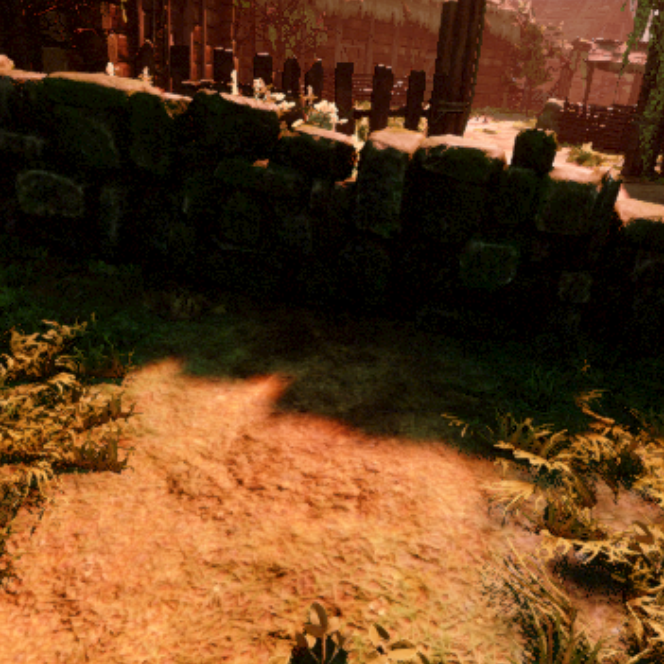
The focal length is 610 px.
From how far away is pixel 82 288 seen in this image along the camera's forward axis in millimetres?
3456

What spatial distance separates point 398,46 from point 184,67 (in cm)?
1800

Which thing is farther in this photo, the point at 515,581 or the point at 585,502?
the point at 585,502

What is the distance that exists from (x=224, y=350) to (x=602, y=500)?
1.85 meters

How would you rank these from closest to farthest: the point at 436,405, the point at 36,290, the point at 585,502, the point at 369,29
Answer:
the point at 585,502 → the point at 436,405 → the point at 36,290 → the point at 369,29

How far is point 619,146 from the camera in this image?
14.0 m

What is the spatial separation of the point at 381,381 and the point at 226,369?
732 millimetres

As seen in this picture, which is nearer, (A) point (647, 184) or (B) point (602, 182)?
(B) point (602, 182)

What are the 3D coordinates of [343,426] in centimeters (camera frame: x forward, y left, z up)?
(252, -6, -39)

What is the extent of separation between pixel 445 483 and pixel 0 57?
401 centimetres

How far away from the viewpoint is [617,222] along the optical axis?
120 inches

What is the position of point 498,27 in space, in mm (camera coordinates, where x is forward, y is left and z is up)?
(24799, -7149, 12973)

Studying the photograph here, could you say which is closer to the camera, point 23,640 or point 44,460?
point 23,640

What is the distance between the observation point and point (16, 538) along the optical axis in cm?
201

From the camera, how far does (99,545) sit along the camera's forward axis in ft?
6.47

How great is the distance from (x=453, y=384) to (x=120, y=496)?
4.85 ft

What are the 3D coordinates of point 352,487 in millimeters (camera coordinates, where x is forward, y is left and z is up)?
(2191, -85, -553)

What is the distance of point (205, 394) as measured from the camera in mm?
2708

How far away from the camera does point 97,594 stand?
5.97 feet

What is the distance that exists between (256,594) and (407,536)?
0.51 metres

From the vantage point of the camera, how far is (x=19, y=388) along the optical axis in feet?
8.87

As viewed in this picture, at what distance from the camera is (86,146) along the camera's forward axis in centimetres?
374

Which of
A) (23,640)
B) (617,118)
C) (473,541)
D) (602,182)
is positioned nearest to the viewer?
(23,640)
